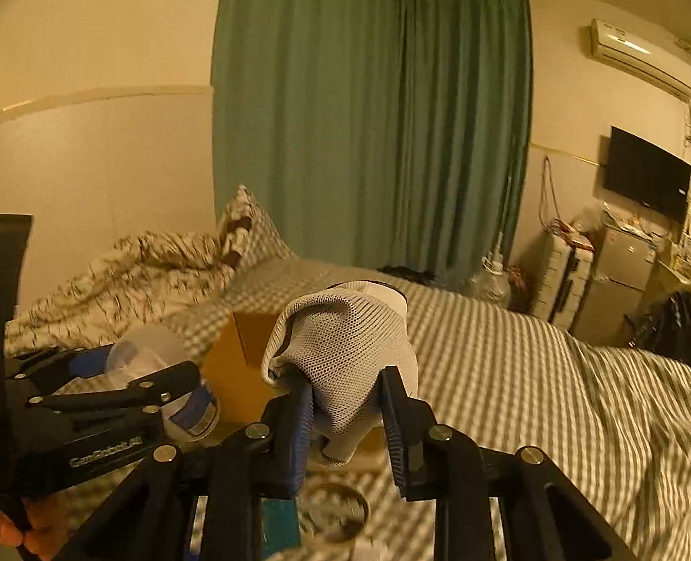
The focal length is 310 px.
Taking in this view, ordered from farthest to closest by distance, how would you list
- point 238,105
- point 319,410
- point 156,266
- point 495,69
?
point 495,69
point 238,105
point 156,266
point 319,410

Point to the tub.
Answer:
[149,353]

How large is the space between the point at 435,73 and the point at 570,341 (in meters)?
2.112

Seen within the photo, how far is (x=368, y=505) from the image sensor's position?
0.917 feet

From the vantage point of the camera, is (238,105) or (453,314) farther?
(238,105)

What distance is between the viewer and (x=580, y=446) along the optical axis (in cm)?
30.1

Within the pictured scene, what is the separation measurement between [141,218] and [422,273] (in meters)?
2.100

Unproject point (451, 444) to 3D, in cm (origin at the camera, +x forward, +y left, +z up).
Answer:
(7.0, -2.8, -4.3)

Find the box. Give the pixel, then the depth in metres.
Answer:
(243, 358), 0.456 metres

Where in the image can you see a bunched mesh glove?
(349, 342)

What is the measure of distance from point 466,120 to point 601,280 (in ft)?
4.593

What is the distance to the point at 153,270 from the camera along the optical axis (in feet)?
2.194

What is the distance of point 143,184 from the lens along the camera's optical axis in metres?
0.629

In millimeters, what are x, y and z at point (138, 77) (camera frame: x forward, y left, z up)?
(507, 514, 513)

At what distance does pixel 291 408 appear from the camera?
0.288ft

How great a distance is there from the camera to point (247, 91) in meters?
0.886

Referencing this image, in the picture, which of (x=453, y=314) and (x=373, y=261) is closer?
(x=453, y=314)

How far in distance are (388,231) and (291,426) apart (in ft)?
7.659

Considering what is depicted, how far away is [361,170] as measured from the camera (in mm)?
1709

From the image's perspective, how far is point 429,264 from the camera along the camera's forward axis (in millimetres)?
2387
